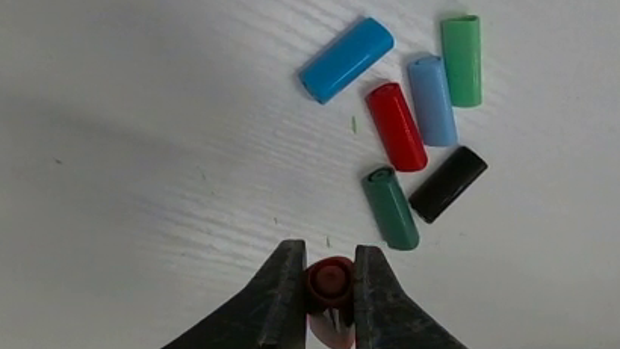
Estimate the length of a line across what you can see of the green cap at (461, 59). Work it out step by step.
True span ≈ 3.0 cm
Opposite edges: (459, 17), (465, 106)
Span in the image = √((465 − 459)² + (106 − 17)²) = 89 px
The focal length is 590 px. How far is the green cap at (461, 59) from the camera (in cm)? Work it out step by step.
Depth = focal length × true span ÷ span in the image = 590 × 3.0 ÷ 89 = 19.9 cm
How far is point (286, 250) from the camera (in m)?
0.135
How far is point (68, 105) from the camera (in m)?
0.162
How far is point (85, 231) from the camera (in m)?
0.175
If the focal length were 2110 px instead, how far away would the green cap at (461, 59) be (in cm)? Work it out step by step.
Depth = focal length × true span ÷ span in the image = 2110 × 3.0 ÷ 89 = 71.1 cm
